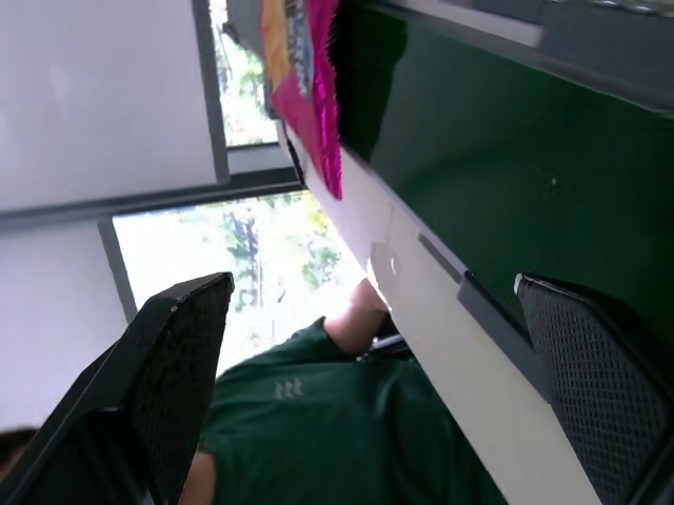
1. Which one is closer to the lens, point (581, 357) or point (5, 269), in this image? Tell me briefly.
I'd say point (581, 357).
2. Between point (137, 467) and point (628, 34), what's closest to the camera? Tell me briefly.
Pretty sure it's point (137, 467).
3. Distance between point (581, 357) and point (137, 467) please
Give it in mm. A rough figure will do. Tell me briefly.
About 77 mm.
4. How much extra depth does point (622, 179) have over point (582, 400)? Give it in mm. A rough figure will do. Tell me briefly.
By about 23 mm.
5. depth of point (563, 395)
Give it in mm. A rough figure will do. Tell me briefly.
Looks like 83 mm.
